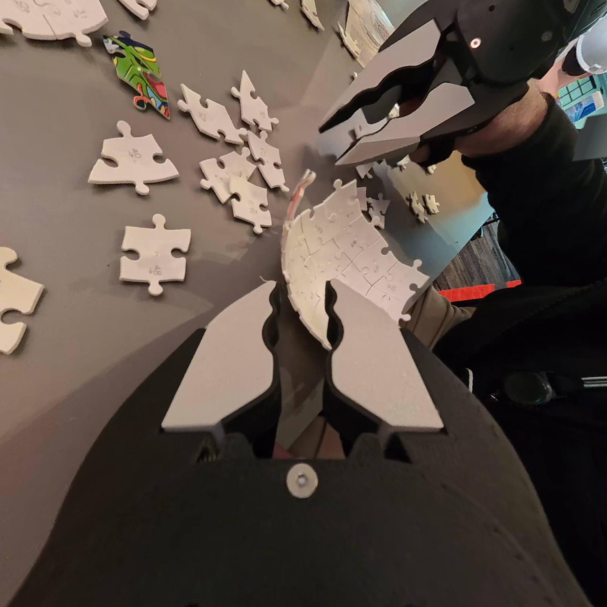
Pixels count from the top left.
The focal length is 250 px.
Question: Depth to the partly built puzzle ball at (x=344, y=249), please. I need it in inches.
Answer: 7.3 in

Question: Depth-wise, the surface at (x=127, y=367) or the surface at (x=258, y=399): which comes first?
Answer: the surface at (x=258, y=399)

Question: Is the camera closer to the surface at (x=268, y=118) than to the surface at (x=387, y=359)?
Answer: no

Question: So how far away from us is the surface at (x=104, y=239) in this picture (inches)?
Answer: 4.4 in

Question: In this picture, how far from the camera is the surface at (x=481, y=363) (inches)?
Answer: 9.9 in

Question: Could you estimate how far the surface at (x=324, y=229) is from the camera (inches)?
Answer: 6.8 in

